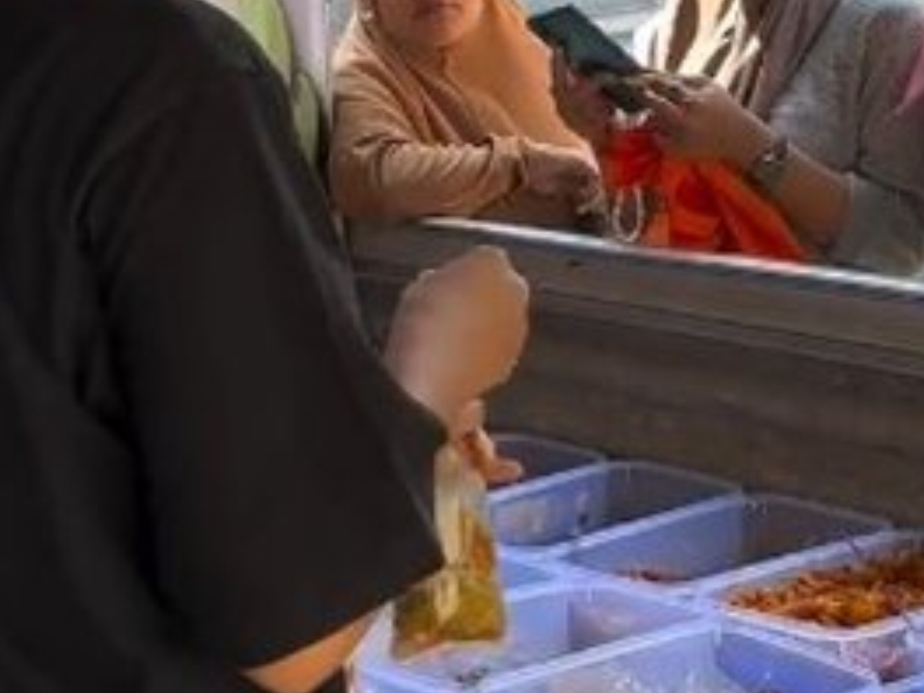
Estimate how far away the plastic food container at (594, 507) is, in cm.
301.4
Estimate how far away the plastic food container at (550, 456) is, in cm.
314.8
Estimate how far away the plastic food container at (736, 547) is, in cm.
285.5
